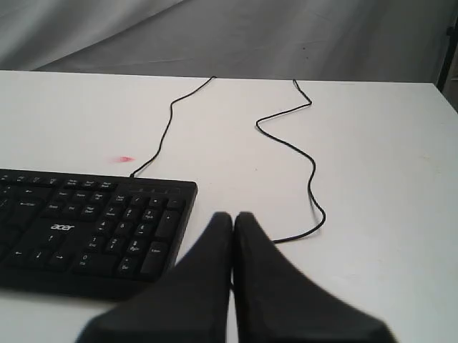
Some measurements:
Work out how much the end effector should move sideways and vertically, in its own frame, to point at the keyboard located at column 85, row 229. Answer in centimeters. Go 13.4 centimeters to the left and 10.7 centimeters down.
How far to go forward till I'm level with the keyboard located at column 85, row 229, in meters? 0.189 meters along the approach axis.
